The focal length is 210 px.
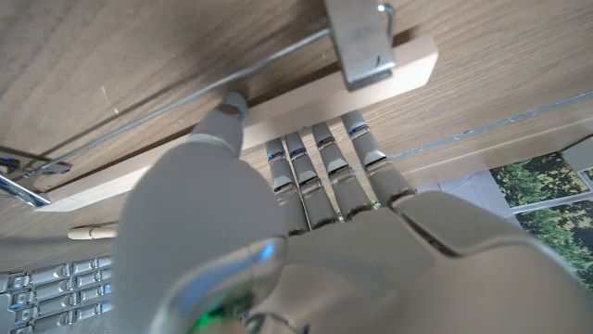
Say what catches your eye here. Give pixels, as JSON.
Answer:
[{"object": "wooden bar", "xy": [277, 110]}]

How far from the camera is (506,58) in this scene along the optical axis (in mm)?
126

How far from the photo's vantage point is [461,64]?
12.5 cm

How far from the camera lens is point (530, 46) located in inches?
4.68

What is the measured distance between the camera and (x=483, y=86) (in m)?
0.15

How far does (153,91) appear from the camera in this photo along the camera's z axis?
0.11 m

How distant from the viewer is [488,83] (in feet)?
0.48
